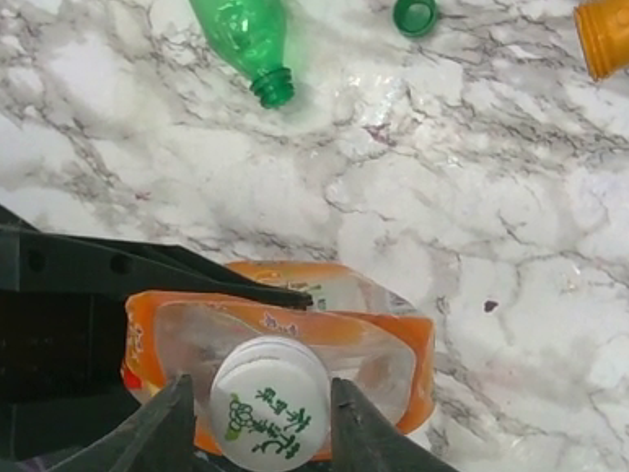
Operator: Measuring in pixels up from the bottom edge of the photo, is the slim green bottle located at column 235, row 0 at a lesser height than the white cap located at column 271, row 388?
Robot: no
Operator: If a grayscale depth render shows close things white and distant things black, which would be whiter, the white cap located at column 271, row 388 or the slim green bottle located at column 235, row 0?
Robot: the white cap
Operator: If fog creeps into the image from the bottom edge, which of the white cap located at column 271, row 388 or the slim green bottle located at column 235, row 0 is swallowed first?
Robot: the white cap
